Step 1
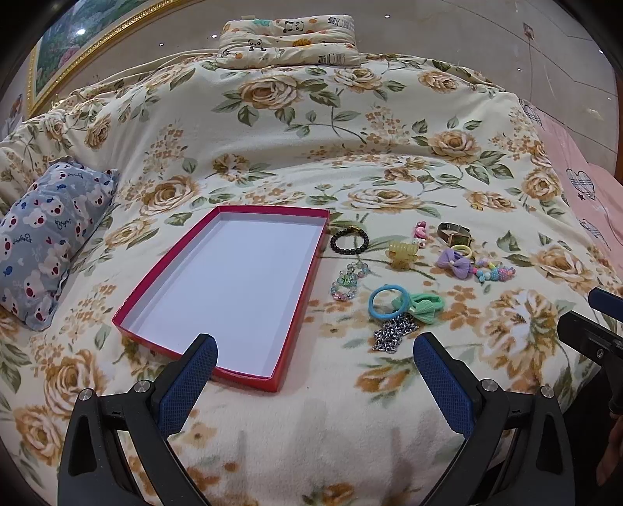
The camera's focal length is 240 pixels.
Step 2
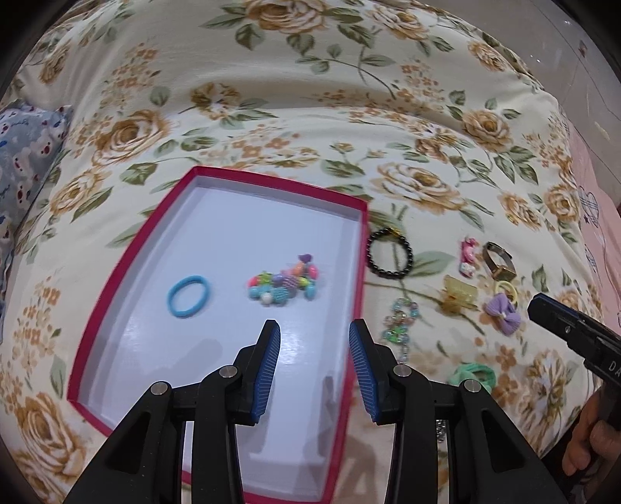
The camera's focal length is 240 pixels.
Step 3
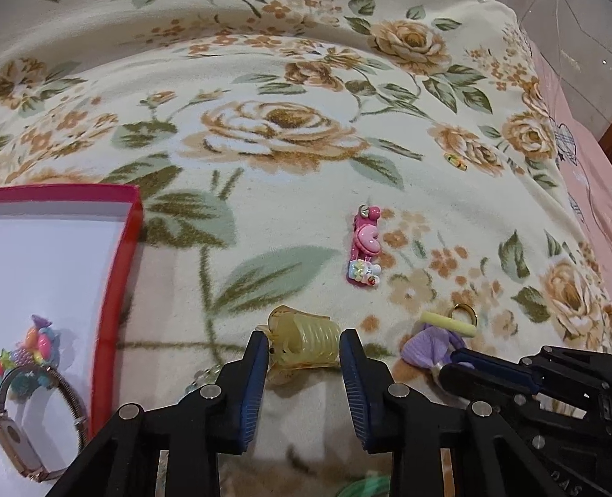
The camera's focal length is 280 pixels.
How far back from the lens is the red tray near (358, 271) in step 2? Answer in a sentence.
From the lens, the red tray near (358, 271) in step 2 is about 0.209 m away.
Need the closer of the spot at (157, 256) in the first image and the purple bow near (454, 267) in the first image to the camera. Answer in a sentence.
Of the spot at (157, 256) in the first image and the purple bow near (454, 267) in the first image, the lower depth value goes to the purple bow near (454, 267) in the first image.
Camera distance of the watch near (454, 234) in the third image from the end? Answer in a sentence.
The picture puts the watch near (454, 234) in the third image from the end at a depth of 0.320 m.
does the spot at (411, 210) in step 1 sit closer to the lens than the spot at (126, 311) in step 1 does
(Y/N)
N
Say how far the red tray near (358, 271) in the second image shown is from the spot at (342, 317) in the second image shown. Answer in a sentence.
The spot at (342, 317) in the second image shown lies at a distance from the red tray near (358, 271) in the second image shown of about 0.043 m.
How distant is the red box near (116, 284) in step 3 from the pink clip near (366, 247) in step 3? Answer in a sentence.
The Euclidean distance from the pink clip near (366, 247) in step 3 to the red box near (116, 284) in step 3 measures 0.148 m.
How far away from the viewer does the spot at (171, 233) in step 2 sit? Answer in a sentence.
The camera sees the spot at (171, 233) in step 2 at a depth of 0.222 m.
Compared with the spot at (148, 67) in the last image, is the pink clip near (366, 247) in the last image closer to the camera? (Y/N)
Y
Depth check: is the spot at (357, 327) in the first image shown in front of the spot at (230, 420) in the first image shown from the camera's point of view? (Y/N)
N
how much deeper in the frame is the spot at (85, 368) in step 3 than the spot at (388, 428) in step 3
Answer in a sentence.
From the camera, the spot at (85, 368) in step 3 is more distant than the spot at (388, 428) in step 3 by 0.036 m.
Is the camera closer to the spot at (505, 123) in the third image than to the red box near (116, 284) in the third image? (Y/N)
N
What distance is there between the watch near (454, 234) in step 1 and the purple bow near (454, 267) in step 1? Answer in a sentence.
The 3D distance between the watch near (454, 234) in step 1 and the purple bow near (454, 267) in step 1 comes to 0.079 m.
